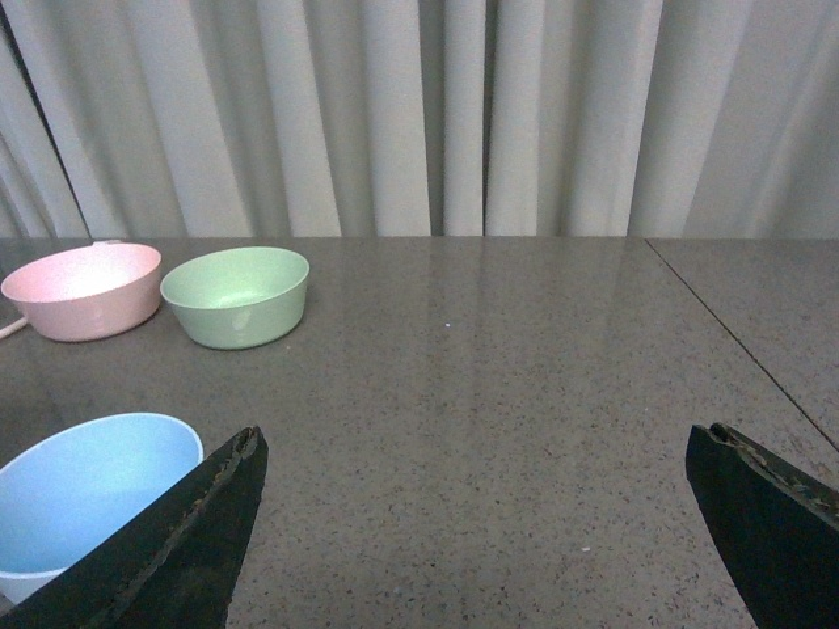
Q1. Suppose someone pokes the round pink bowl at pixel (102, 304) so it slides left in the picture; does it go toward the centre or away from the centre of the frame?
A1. Away from the centre

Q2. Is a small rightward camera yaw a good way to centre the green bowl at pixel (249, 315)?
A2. No

